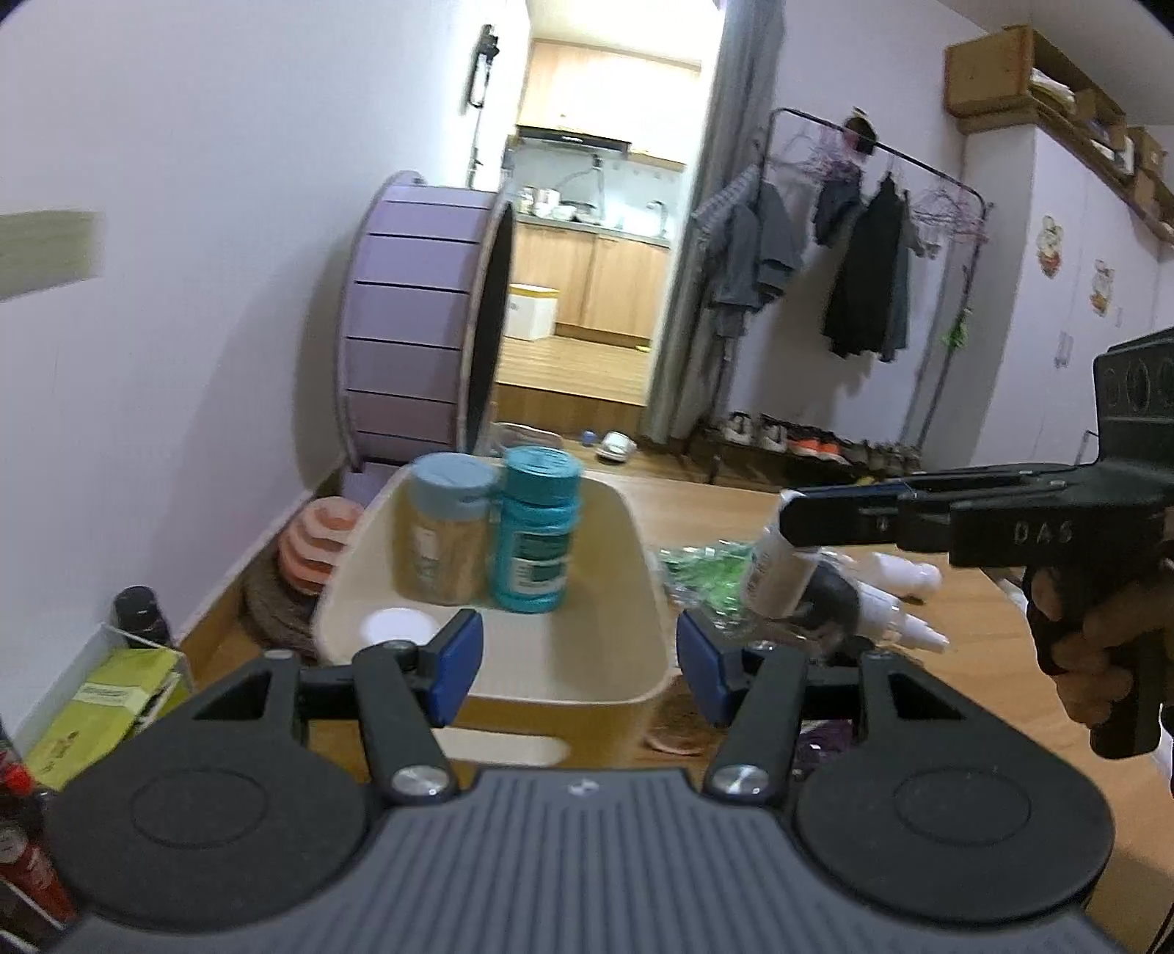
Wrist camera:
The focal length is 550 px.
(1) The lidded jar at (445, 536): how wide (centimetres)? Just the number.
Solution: 4.5
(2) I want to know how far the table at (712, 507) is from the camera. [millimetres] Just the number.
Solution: 520
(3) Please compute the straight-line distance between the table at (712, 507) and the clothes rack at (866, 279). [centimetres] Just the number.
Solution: 158.2
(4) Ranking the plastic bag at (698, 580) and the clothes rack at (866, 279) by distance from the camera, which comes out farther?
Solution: clothes rack
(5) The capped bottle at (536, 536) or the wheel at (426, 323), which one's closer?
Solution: capped bottle
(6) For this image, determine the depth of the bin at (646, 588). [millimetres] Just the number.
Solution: 254
